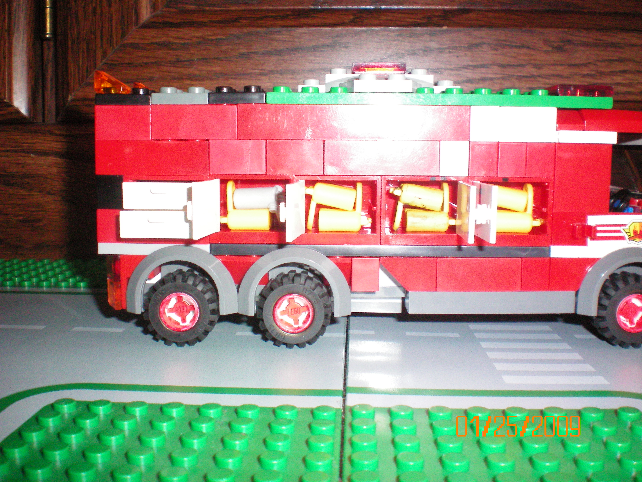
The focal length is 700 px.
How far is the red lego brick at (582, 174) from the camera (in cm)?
19.8
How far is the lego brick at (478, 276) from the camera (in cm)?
20.2
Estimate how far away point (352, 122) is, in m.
0.192
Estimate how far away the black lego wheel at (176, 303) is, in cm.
20.4
